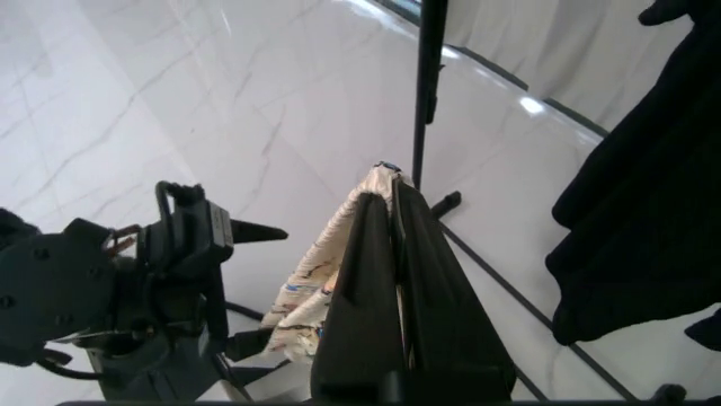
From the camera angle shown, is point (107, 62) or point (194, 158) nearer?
point (194, 158)

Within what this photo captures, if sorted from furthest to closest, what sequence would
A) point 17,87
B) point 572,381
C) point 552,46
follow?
point 17,87
point 552,46
point 572,381

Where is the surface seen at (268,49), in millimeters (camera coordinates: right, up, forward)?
(-421, 724, 1722)

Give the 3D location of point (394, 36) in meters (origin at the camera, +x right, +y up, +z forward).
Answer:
(0.175, 0.781, 1.718)

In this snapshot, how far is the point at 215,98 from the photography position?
1537 mm

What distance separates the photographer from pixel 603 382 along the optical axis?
879 millimetres

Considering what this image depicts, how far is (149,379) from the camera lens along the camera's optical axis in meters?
0.509

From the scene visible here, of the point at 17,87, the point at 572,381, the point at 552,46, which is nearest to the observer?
the point at 572,381

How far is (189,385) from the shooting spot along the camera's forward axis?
19.39 inches

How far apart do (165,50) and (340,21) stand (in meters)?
0.869

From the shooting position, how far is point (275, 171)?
4.260 feet

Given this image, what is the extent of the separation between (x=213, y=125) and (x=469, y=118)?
1.003 m

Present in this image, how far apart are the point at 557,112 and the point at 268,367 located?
1313 mm

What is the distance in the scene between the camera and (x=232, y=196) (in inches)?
49.24

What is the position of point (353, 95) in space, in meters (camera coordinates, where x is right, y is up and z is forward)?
(-0.019, 0.444, 1.519)

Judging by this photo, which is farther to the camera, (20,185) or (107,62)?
(107,62)

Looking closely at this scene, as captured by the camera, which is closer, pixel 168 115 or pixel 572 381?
pixel 572 381

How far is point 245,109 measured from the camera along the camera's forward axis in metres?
1.492

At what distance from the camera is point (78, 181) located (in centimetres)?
133.0

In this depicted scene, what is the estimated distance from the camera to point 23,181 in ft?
4.423

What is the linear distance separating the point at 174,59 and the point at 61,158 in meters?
0.658

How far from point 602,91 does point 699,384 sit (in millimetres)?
890

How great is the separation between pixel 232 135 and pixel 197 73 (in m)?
0.463
